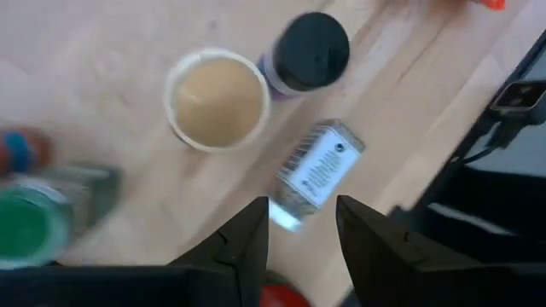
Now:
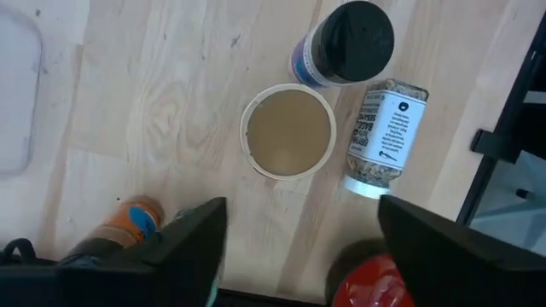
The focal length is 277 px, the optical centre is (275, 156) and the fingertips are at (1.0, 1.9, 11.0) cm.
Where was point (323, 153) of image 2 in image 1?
[243, 139]
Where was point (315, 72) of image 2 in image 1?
[272, 71]
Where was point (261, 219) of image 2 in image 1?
[161, 209]
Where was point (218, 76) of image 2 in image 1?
[186, 49]
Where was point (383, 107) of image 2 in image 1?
[321, 140]
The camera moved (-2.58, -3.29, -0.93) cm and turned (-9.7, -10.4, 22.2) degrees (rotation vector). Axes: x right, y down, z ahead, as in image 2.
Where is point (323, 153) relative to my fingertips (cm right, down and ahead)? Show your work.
In image 1: (243, 139)
Lens distortion: small
With the camera's turn undone = (243, 139) rotated by (9.7, 10.4, -22.2) degrees = (279, 96)
Disparity in y = 96 - 153 = -57 px
Pixels from centre = 96 - 156 = -60 px
Depth = (focal length · move down - pixels from centre · move ahead) / disparity = (277 · (-3.29) - (-60) · (-0.93)) / (-57) = (-911.33 - 55.8) / (-57) = -967.13 / (-57) = 17.0 cm
Right of the camera = (x - centre x) · depth / focal length = (323 - 275) · 17.0 / 277 = 2.9 cm
Down from the camera = (y - centre y) · depth / focal length = (153 - 156) · 17.0 / 277 = -0.2 cm
From the fingertips = (right, down, depth) - fingertips = (2.9, -0.2, 17.0) - (1.0, 1.9, 11.0) = (1.9, -2.1, 6.0) cm
Would the fingertips close on that exact spot? no
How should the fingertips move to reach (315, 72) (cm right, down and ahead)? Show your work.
In image 1: (272, 71)
Lens distortion: small
With the camera's turn undone = (272, 71) rotated by (9.7, 10.4, -22.2) degrees = (279, 15)
Disparity in y = 15 - 72 = -57 px
Pixels from centre = 15 - 156 = -141 px
Depth = (focal length · move down - pixels from centre · move ahead) / disparity = (277 · (-3.29) - (-141) · (-0.93)) / (-57) = (-911.33 - 131.13) / (-57) = -1042.46 / (-57) = 18.3 cm
Right of the camera = (x - centre x) · depth / focal length = (315 - 275) · 18.3 / 277 = 2.6 cm
Down from the camera = (y - centre y) · depth / focal length = (72 - 156) · 18.3 / 277 = -5.5 cm
From the fingertips = (right, down, depth) - fingertips = (2.6, -5.5, 18.3) - (1.0, 1.9, 11.0) = (1.6, -7.4, 7.3) cm
Would the fingertips close on that exact spot? no
